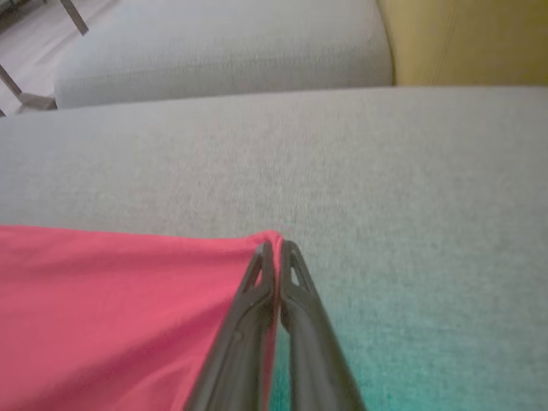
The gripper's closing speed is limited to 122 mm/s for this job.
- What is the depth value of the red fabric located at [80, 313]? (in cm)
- 12.6cm
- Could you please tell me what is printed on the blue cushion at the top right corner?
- The cushion there is yellowish, with no print visible.
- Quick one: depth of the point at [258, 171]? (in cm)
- 18.5cm
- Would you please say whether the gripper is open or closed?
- The gripper looks closed, with its fingertips together.
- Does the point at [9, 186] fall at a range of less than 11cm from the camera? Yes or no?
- No
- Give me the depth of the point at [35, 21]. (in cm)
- 202.3cm
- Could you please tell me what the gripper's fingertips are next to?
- The corner of the pinkish-red cloth
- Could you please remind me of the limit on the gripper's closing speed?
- 122 mm/s
